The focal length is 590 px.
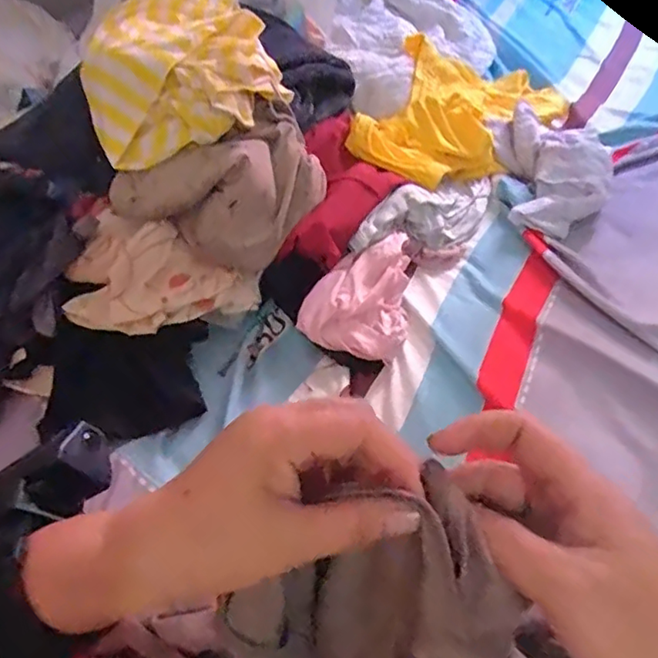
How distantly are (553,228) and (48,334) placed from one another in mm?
526

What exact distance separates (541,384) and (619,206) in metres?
0.273

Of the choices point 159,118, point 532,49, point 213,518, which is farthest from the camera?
point 532,49

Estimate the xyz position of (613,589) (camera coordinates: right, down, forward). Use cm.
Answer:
(9.7, 8.9, 20.1)

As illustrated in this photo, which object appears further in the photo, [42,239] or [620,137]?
[620,137]

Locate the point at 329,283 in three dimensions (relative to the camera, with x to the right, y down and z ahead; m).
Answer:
(0.000, -0.043, 0.555)

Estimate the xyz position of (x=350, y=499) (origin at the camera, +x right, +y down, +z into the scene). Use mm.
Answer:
(8, 68, 234)

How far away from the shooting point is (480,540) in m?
0.222

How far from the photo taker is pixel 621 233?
0.626 m

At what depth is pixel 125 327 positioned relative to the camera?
54.3 cm

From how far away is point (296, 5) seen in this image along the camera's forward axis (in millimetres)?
757

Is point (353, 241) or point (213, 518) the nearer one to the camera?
point (213, 518)

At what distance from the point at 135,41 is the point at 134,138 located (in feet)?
0.312

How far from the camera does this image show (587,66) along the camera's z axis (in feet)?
3.036

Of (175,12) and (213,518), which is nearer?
(213,518)

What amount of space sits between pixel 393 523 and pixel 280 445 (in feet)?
0.182

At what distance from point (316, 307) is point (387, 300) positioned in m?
0.068

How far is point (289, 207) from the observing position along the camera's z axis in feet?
1.814

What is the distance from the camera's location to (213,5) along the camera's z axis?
2.141 ft

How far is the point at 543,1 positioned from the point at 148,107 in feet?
2.746

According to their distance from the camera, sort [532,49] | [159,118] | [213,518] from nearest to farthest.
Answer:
[213,518], [159,118], [532,49]

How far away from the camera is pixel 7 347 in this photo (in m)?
0.554

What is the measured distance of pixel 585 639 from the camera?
0.667 ft
